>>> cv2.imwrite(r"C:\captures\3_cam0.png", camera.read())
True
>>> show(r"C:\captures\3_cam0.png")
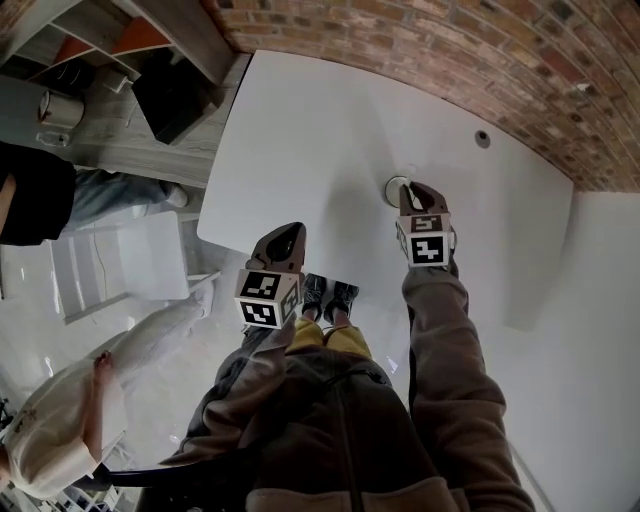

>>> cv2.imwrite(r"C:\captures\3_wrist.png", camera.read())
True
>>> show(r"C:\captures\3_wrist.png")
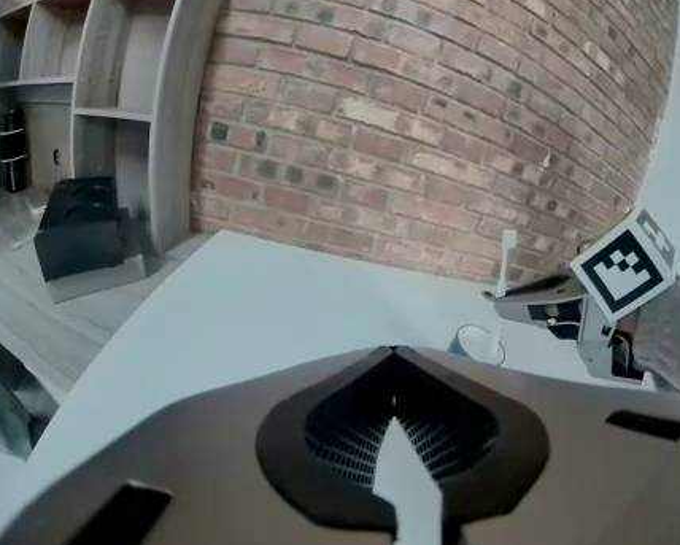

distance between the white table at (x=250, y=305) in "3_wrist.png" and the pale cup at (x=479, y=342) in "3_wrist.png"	365 mm
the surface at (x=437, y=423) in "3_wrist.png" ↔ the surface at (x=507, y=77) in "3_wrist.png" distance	640 mm
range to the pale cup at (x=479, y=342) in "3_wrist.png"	303 mm
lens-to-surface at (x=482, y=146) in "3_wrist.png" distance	435 mm
